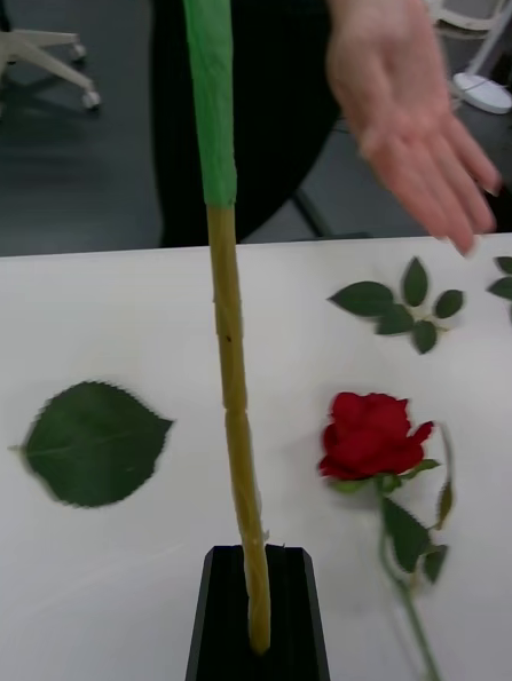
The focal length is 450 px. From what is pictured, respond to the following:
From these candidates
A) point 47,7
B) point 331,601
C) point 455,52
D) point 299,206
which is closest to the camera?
point 331,601

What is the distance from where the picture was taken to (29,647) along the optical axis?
10.49 inches

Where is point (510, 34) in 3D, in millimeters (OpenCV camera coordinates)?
(2180, -2627, 3755)

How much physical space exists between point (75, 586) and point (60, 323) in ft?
0.699

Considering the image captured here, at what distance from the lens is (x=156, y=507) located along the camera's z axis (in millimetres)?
329

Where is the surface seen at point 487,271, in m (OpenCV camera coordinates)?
(0.316, -0.094, 0.606)

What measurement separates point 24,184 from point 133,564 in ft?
5.172

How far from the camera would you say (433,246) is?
609 mm

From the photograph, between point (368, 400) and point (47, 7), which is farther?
point (47, 7)

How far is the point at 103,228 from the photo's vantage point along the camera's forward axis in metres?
1.507

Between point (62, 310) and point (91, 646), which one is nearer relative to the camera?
point (91, 646)

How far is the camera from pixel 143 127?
1.899m

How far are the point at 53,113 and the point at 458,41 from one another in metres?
3.064

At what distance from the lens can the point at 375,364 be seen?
0.460 metres

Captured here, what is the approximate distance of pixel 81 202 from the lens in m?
1.552

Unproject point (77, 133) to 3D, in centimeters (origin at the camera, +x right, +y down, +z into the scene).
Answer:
(-70.7, -82.3, 176.4)

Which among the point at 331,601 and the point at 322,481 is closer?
the point at 331,601

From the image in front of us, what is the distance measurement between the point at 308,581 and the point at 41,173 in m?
1.795

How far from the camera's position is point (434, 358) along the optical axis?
485 mm

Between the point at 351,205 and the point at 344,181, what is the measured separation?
0.572 ft

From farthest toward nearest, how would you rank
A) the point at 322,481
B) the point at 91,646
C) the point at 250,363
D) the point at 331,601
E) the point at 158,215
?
1. the point at 158,215
2. the point at 250,363
3. the point at 322,481
4. the point at 331,601
5. the point at 91,646

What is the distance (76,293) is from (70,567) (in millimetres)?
235

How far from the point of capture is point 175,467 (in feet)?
1.148
